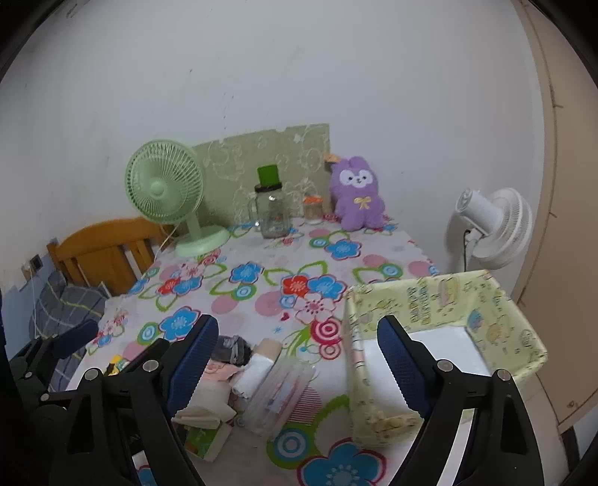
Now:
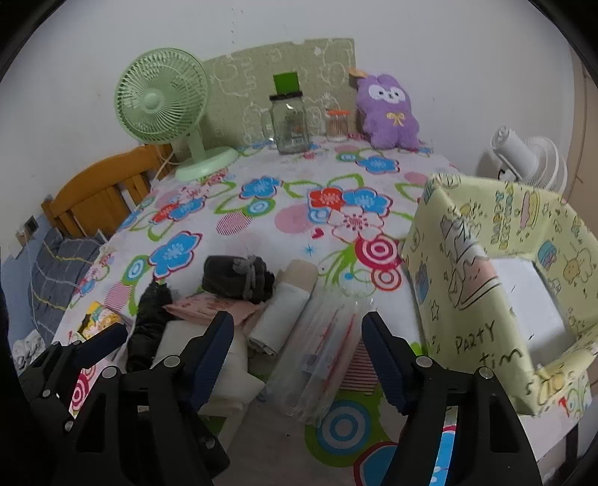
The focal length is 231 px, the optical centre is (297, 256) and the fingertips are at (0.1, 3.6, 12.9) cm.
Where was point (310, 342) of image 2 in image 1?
[270, 391]
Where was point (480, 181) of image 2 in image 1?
[392, 284]
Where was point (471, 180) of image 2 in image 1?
[384, 285]
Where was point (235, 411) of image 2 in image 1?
[217, 425]
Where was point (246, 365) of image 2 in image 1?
[226, 399]
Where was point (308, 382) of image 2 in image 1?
[267, 414]
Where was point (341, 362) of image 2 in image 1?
[289, 404]
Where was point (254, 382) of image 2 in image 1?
[229, 409]
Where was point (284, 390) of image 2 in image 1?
[253, 418]
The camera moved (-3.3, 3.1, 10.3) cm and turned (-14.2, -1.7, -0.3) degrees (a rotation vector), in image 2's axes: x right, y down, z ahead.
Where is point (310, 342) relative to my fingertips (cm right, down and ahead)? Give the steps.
Match in image 1: (270, 391)
Lens distortion: too large to triangulate
Depth ~ 16.0 cm
Right of the camera ~ 1.0 cm
Down from the camera ~ 6.2 cm
Offset = (right, down, depth) - fingertips = (1.0, 6.2, 16.0) - (0.1, 3.6, 12.9) = (0.9, 2.6, 3.1) cm
Between the fingers? no
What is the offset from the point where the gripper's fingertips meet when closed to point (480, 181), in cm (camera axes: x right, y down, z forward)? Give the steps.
Match in image 1: (392, 284)
Lens distortion: too large to triangulate
Depth ~ 13.3 cm
Right of the camera ~ 14.5 cm
Down from the camera ~ -5.9 cm
Offset = (right, down, depth) - fingertips = (14.5, -5.9, 13.3) - (0.1, 3.6, 12.9) = (14.4, -9.5, 0.4) cm
Between the fingers? no
